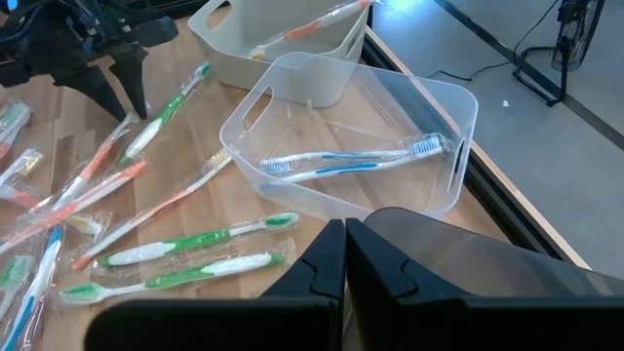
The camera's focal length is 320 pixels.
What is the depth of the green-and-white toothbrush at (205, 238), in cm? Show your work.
Real size: about 18.6 cm
Edges: (99, 263), (298, 217)
Size in the image = sqrt((298 - 99)^2 + (263 - 217)^2) = 204 px
Distance = focal length * real size / size in the image = 320 * 18.6 / 204 = 29.2 cm
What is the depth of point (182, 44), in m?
0.488
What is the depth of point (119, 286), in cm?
27.1
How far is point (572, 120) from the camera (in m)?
1.460
